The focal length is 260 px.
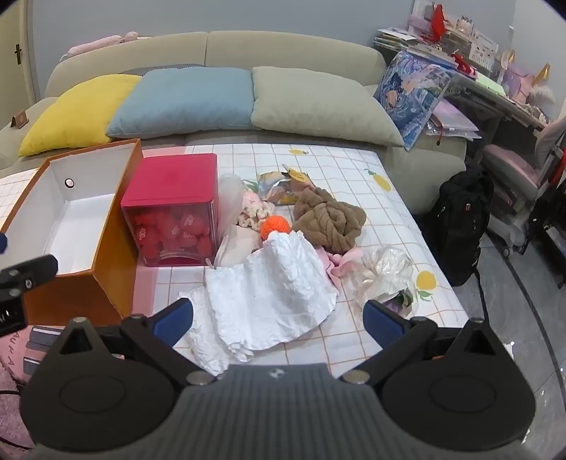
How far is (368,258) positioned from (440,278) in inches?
7.23

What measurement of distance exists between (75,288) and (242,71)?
87.2cm

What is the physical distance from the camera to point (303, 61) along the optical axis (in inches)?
43.94

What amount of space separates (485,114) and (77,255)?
202.2 cm

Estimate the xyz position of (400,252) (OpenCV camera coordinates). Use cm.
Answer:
(17.1, 2.0, 34.6)

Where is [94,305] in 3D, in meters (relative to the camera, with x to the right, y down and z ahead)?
(-0.214, 0.078, 0.247)

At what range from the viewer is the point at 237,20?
1048 mm

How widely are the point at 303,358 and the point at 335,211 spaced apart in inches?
8.68

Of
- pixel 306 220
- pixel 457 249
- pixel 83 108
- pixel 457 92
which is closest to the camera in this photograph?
pixel 306 220

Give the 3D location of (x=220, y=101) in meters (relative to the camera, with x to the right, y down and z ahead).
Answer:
(-0.156, -0.368, 0.631)

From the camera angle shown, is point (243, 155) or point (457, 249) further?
point (457, 249)

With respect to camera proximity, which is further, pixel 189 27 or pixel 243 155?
pixel 189 27

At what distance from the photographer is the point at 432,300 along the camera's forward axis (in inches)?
14.29

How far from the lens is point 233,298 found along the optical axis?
1.008 feet

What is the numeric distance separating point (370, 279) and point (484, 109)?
146.1 centimetres

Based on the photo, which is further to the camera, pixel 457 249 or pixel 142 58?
pixel 142 58

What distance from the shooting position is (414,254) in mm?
431

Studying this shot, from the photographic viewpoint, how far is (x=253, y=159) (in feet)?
1.923

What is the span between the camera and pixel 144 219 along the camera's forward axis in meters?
0.307

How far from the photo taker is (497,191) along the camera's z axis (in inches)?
53.45

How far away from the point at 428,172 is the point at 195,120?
0.774m

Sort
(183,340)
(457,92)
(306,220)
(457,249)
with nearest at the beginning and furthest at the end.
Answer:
(183,340) → (306,220) → (457,249) → (457,92)

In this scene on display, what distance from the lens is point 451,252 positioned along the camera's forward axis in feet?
2.609
